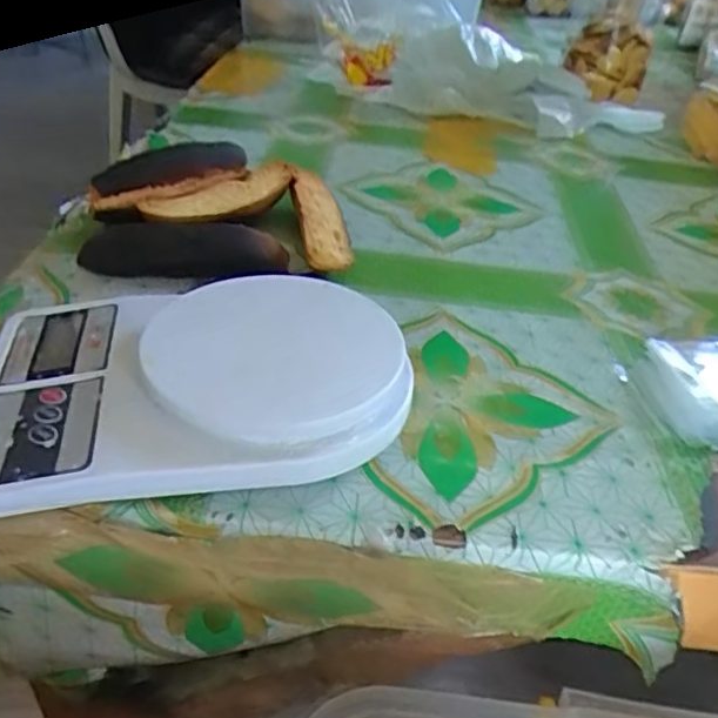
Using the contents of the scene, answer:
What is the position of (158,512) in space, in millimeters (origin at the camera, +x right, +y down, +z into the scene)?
(-93, 71, 314)

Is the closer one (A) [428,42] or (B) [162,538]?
(B) [162,538]

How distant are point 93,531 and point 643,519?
261mm

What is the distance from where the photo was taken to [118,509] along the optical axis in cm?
31.3

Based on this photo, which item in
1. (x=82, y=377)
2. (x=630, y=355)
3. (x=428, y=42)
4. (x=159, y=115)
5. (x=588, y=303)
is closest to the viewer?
(x=82, y=377)

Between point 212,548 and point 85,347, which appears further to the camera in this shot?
point 85,347

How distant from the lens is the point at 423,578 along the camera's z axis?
321mm

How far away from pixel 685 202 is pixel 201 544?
616mm

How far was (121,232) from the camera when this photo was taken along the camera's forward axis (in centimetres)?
51.4

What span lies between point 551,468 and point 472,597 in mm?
78

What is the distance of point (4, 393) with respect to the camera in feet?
1.137

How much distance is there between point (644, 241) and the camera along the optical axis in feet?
1.991

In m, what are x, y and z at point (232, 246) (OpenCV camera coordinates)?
(-0.095, -0.085, 0.508)

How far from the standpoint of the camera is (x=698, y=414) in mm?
374

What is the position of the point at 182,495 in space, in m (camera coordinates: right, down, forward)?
(-0.080, 0.062, 0.309)

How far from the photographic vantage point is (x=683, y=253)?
23.62 inches

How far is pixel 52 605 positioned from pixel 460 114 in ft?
2.219

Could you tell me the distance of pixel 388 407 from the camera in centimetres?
34.0

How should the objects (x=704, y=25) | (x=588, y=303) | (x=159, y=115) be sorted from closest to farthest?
(x=588, y=303) < (x=159, y=115) < (x=704, y=25)

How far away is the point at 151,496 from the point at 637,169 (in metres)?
0.673

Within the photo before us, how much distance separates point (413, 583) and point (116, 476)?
0.146 meters

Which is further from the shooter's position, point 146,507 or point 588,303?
point 588,303

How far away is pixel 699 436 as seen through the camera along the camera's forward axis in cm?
37.0
